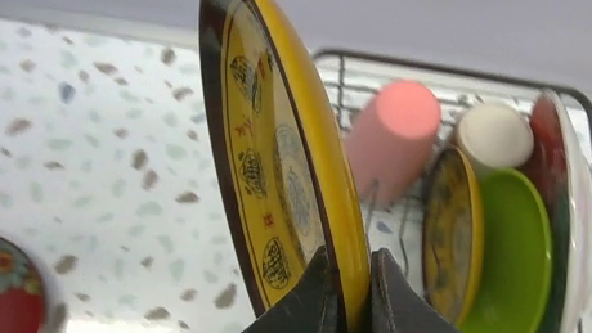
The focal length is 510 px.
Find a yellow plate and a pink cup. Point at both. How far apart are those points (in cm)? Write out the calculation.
Yellow plate: at (286, 181), depth ≈ 19.6 cm
Pink cup: at (389, 143), depth ≈ 39.1 cm
Offset in the image plane ≈ 6.3 cm
Depth offset = 39.1 − 19.6 = 19.5 cm
Total distance = √(offset in the image plane² + depth offset²) = √(6.3² + 19.5²) = 20.5 cm
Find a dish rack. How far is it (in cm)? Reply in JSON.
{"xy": [354, 76], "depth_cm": 55.0}
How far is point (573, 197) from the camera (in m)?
0.285
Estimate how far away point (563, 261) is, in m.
0.312
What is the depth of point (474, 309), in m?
0.389
